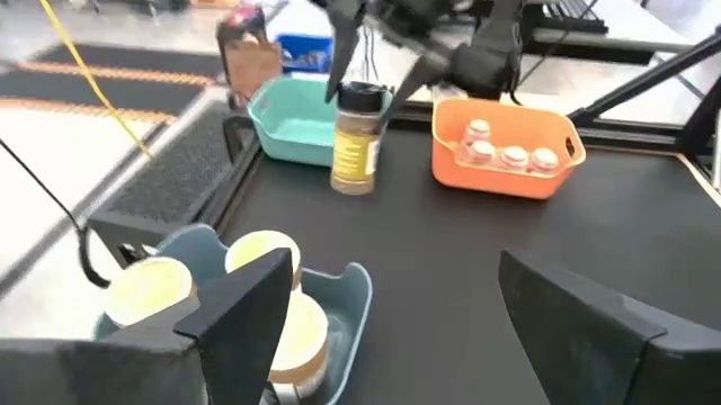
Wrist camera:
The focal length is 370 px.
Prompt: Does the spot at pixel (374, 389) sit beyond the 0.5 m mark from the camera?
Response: no

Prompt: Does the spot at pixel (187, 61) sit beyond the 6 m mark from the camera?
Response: no

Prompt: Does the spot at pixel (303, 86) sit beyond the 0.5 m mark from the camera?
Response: yes

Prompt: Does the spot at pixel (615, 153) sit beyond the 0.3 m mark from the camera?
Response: yes

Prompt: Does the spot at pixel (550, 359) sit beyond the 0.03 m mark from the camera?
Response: yes

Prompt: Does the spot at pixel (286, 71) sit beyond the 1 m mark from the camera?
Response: yes

